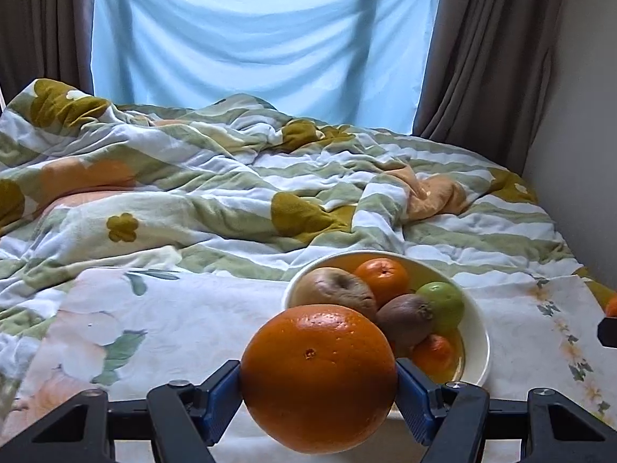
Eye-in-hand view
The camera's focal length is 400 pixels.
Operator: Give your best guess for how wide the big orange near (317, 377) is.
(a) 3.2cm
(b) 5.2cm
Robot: b
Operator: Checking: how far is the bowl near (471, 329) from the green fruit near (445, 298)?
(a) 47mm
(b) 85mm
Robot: a
